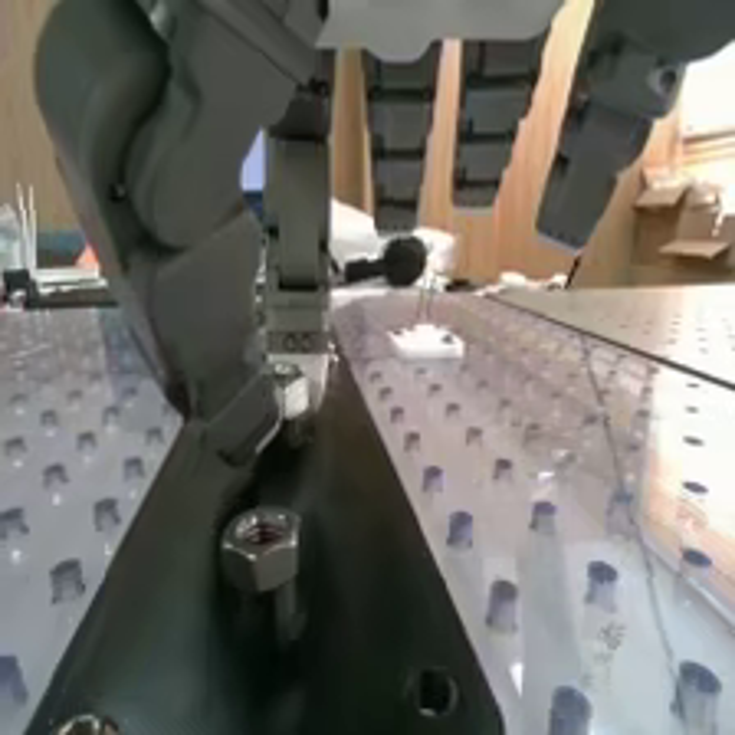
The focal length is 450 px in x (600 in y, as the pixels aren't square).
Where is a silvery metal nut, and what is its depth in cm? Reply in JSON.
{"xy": [260, 546], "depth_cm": 7.6}
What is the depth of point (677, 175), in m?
2.95
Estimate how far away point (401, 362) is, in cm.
26.1
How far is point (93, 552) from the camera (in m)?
0.11
